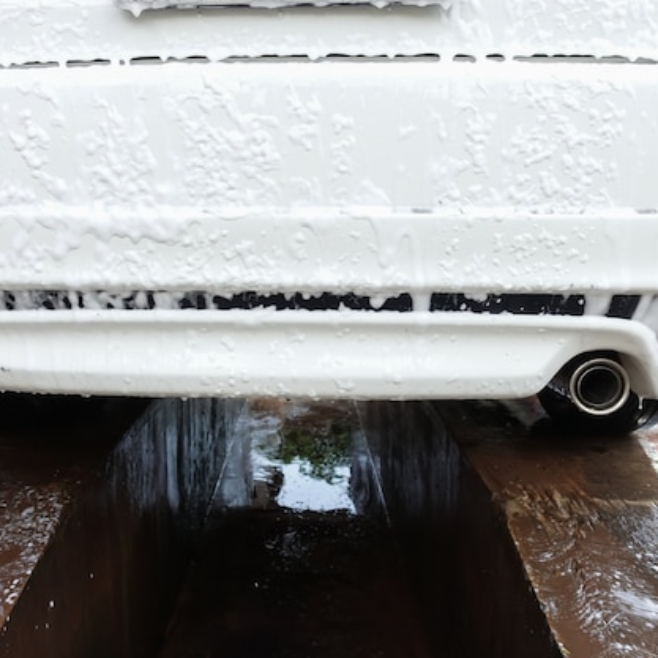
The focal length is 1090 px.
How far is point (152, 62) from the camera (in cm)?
149.4
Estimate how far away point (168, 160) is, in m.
1.49
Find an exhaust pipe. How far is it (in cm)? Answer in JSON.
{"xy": [595, 385], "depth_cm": 168.8}
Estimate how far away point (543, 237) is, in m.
1.49
